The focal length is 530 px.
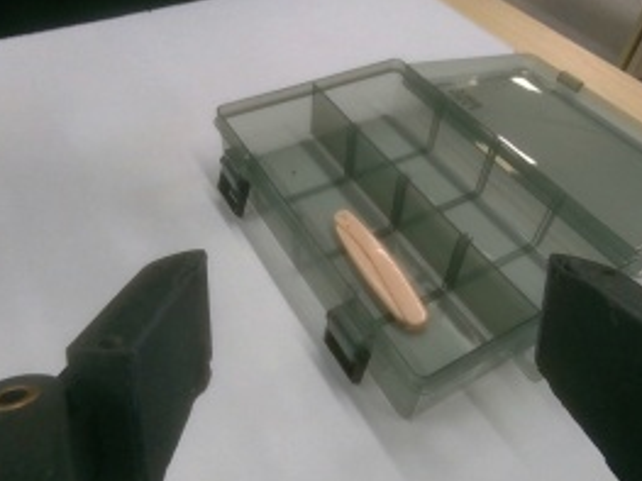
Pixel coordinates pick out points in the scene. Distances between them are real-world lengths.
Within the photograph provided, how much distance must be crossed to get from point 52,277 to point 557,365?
0.252 m

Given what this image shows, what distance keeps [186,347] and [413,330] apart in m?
0.184

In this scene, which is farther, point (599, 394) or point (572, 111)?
point (572, 111)

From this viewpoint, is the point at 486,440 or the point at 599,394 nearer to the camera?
the point at 599,394

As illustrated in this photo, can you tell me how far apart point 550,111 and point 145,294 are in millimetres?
362

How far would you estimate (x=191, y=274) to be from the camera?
8.7 centimetres

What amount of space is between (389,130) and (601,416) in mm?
299

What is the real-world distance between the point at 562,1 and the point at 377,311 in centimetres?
219.1

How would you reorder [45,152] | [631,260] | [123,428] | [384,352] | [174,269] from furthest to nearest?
[45,152], [631,260], [384,352], [174,269], [123,428]

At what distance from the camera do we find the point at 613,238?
9.76 inches

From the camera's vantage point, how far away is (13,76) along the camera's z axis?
386 mm

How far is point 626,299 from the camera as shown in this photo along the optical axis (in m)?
0.078

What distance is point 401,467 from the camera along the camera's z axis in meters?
0.213

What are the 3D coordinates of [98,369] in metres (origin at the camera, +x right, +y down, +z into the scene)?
(-0.028, 0.016, 0.066)

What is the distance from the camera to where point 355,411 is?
22.8 centimetres

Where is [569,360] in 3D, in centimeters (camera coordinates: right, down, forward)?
(4.1, 2.0, 8.7)

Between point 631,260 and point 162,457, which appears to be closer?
point 162,457

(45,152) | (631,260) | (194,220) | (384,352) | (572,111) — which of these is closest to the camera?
(384,352)

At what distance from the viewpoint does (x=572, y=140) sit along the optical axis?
1.159 feet

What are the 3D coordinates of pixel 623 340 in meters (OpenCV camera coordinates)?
(0.043, 0.014, 0.075)

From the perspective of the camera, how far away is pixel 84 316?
254 mm

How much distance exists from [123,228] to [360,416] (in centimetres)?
16.5

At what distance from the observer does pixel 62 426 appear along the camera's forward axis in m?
0.058
